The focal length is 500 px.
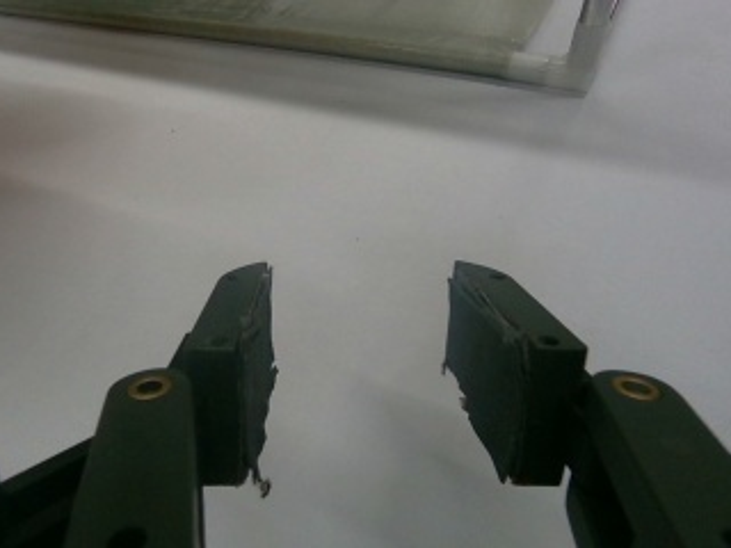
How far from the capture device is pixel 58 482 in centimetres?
5.8

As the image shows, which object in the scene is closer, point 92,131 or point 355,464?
point 355,464

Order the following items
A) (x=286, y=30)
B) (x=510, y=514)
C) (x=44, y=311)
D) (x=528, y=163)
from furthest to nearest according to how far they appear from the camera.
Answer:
1. (x=286, y=30)
2. (x=528, y=163)
3. (x=44, y=311)
4. (x=510, y=514)

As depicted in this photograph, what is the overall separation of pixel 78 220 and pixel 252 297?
5.99 inches

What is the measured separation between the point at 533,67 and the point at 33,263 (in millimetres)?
218

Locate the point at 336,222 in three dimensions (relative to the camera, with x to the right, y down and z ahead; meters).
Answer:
(-0.011, -0.019, 0.182)

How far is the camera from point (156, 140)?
0.224m

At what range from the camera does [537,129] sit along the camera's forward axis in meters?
0.203

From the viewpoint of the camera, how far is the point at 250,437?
0.242 feet

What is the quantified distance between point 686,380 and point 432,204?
9.2cm

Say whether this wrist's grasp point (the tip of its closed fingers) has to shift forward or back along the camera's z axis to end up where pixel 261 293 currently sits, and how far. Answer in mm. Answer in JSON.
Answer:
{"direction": "back", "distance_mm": 25}

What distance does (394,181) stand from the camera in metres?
0.192

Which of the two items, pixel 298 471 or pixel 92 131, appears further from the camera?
pixel 92 131

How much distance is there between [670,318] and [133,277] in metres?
0.173

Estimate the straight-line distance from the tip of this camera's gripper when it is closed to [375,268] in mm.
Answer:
56

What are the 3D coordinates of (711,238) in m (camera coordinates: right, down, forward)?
(0.107, -0.011, 0.164)

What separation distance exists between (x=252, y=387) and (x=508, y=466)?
4.1cm

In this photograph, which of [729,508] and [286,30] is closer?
[729,508]

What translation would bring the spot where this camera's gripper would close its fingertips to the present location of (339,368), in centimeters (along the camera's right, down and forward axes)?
(-0.6, 2.1, 3.4)

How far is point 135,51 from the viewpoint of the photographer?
0.280 metres

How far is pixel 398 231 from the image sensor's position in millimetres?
176

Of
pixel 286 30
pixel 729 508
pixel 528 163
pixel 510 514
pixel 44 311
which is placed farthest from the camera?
pixel 286 30

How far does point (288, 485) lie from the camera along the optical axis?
127 millimetres

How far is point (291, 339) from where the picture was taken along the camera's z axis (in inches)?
6.04

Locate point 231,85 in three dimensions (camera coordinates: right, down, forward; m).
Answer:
(-0.068, -0.096, 0.246)

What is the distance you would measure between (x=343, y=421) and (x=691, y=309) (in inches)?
4.09

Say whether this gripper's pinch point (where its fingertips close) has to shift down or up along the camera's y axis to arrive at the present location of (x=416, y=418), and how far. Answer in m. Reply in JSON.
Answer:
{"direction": "down", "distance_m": 0.033}
